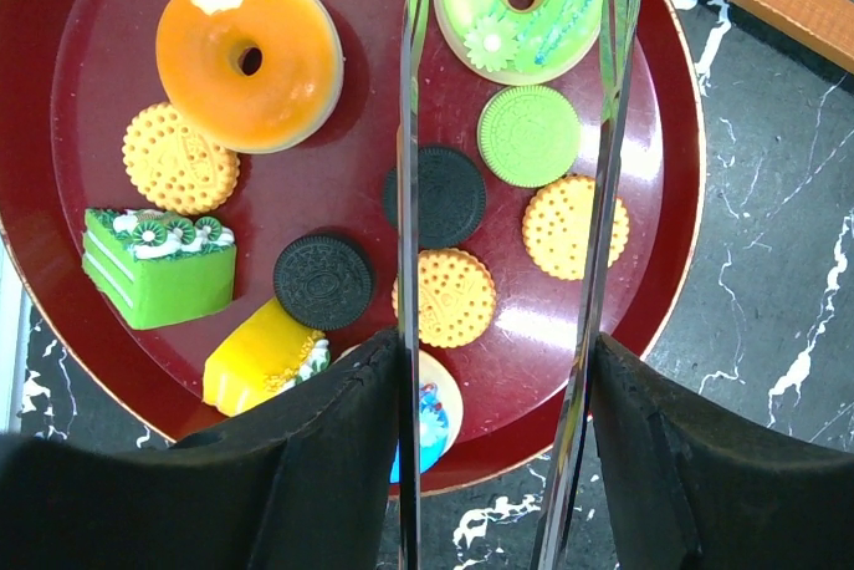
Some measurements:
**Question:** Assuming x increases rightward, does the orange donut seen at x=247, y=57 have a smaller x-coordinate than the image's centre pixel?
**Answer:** yes

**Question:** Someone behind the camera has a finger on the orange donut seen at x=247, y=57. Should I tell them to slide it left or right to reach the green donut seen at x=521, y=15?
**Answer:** right

